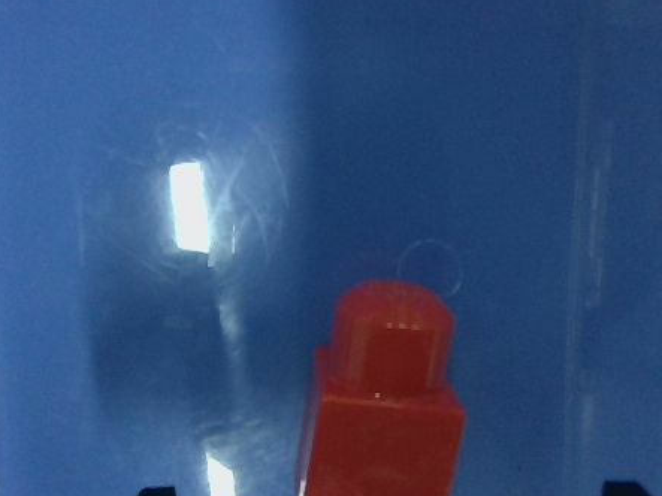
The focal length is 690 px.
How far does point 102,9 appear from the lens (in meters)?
0.144

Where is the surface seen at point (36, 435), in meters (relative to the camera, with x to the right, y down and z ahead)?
(-0.069, 0.044, 0.163)

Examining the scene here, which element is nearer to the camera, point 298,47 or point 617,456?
point 298,47

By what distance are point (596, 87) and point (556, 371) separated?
2.67 inches

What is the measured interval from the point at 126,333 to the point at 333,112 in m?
0.069

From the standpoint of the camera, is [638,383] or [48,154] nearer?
[48,154]

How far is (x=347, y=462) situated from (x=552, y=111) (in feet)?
0.292

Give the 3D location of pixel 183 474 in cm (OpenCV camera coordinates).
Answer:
(-3.6, 5.5, 16.8)

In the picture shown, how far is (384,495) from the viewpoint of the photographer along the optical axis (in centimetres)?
14.3

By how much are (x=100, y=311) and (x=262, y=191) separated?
0.151ft

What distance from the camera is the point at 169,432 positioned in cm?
16.6

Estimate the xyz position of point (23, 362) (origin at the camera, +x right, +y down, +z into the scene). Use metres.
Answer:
(-0.071, 0.026, 0.159)

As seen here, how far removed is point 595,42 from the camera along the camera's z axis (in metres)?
0.153

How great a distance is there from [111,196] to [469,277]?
0.084 metres

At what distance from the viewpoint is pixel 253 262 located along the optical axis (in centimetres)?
15.9

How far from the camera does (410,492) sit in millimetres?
143

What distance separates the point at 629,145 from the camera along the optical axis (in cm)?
15.9

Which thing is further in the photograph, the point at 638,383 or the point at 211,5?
the point at 638,383

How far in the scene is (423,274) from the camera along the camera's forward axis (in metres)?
0.162

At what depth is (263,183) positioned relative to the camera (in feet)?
0.508

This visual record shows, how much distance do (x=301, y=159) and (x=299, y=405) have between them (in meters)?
0.059
